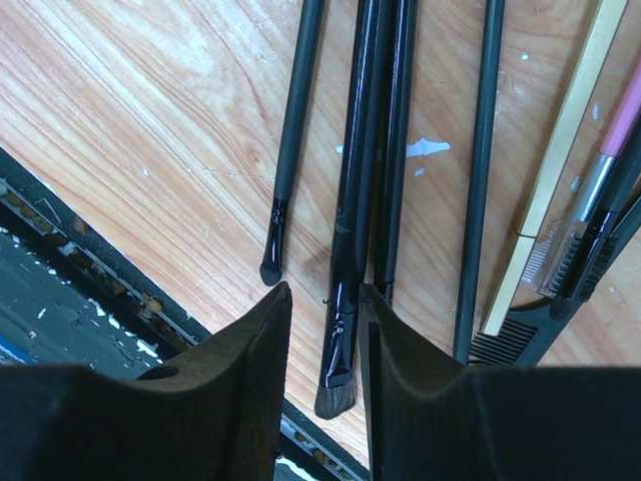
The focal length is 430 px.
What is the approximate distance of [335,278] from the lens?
0.151 metres

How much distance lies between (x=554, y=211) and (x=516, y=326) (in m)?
0.045

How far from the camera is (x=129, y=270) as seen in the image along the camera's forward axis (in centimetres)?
20.6

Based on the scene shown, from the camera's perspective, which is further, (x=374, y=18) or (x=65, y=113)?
(x=65, y=113)

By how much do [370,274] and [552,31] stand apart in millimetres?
91

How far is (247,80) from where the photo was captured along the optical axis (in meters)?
0.130

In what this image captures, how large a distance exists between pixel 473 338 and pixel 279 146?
9.8 cm

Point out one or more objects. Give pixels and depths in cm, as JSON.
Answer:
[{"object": "glossy black brush", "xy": [352, 179], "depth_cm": 13.3}, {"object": "table", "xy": [123, 121], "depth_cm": 14.6}]

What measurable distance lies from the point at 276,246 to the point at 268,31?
68 millimetres

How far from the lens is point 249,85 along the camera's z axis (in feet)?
0.429

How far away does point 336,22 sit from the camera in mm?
117

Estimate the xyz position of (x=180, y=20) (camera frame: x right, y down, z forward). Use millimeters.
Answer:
(-40, -64, 126)

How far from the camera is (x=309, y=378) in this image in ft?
0.617

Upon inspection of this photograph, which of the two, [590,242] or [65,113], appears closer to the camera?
[590,242]

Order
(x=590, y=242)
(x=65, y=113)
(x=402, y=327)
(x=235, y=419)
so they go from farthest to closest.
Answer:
(x=65, y=113) > (x=590, y=242) > (x=402, y=327) > (x=235, y=419)

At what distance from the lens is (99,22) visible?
0.431 feet

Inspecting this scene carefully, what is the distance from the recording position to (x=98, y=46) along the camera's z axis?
13.5 cm

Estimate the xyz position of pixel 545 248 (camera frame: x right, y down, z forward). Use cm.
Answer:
(7.2, 0.2, 13.3)
